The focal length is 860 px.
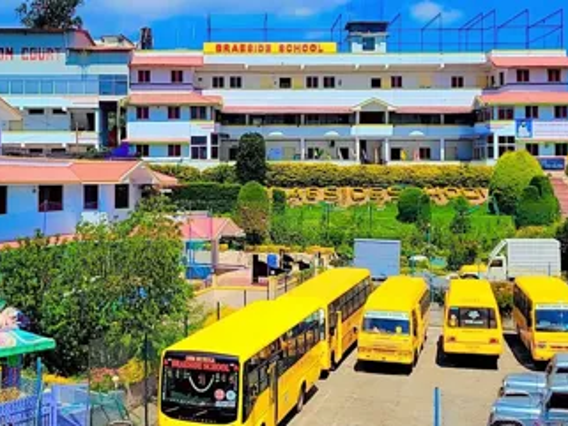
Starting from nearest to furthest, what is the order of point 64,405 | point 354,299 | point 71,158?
point 64,405
point 354,299
point 71,158

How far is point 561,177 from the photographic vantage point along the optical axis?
175 ft

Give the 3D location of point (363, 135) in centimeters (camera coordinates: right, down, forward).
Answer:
(539, -528, 5883)

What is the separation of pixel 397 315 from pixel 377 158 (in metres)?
37.7

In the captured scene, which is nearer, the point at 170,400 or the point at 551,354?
the point at 170,400

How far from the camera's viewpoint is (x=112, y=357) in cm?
1846

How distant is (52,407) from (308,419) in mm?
6137

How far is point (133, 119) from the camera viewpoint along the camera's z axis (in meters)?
56.4

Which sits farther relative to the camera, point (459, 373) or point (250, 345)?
point (459, 373)

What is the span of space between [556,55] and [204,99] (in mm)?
23818

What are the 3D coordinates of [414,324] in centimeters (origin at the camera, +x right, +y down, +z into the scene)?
(354, 302, 2356)

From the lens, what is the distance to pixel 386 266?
36302 millimetres

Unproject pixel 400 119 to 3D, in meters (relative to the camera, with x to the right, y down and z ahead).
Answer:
(7.98, -6.42, 59.48)

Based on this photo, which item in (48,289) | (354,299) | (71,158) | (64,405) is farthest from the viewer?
(71,158)

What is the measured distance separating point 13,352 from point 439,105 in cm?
4556

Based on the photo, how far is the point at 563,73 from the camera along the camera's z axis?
57.7 m

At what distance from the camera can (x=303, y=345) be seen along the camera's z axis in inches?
768

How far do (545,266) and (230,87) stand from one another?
31.0 m

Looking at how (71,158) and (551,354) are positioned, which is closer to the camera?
(551,354)

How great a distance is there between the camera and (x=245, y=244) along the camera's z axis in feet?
141

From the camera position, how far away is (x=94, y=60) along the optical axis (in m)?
57.5

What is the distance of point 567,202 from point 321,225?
594 inches

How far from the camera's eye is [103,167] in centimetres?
3405
